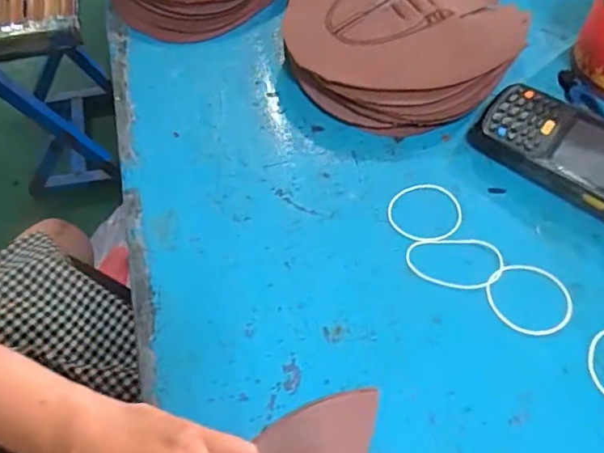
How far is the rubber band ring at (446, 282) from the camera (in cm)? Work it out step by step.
Edge pixels: (405, 265), (507, 265)
Real size ≈ 7.4 cm
Apparent size = 507 − 405 = 102 px
Focal length ≈ 540 px
Depth = focal length × real size ÷ apparent size = 540 × 7.4 ÷ 102 = 39.2 cm
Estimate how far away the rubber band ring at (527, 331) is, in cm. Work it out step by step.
Edge pixels: (485, 299), (572, 299)
Real size ≈ 6.1 cm
Apparent size = 572 − 485 = 87 px
Depth = focal length × real size ÷ apparent size = 540 × 6.1 ÷ 87 = 37.9 cm
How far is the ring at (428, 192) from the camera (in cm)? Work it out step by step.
Edge pixels: (385, 215), (463, 215)
Real size ≈ 6.0 cm
Apparent size = 463 − 385 = 78 px
Depth = focal length × real size ÷ apparent size = 540 × 6.0 ÷ 78 = 41.5 cm
